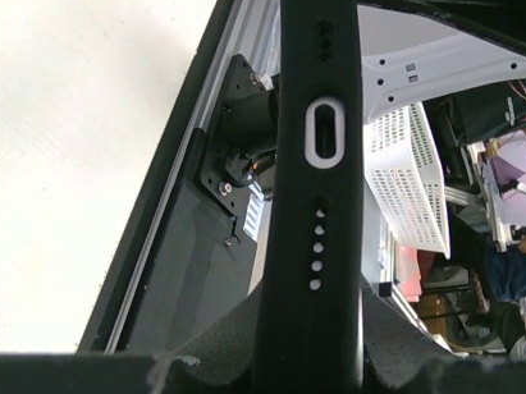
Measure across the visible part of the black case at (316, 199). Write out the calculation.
Physical size ≈ 1.2 cm
Edges: (274, 199), (362, 199)
Size in pixels = 362 - 274 = 88 px
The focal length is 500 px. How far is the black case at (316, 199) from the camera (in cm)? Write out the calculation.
Distance from the camera = focal length · physical size / size in pixels = 500 · 1.2 / 88 = 6.8 cm
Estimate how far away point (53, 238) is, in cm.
33.9
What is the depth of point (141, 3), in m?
0.47
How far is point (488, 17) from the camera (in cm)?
11.0
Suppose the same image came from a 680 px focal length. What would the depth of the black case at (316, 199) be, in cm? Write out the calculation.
Distance from the camera = focal length · physical size / size in pixels = 680 · 1.2 / 88 = 9.3 cm
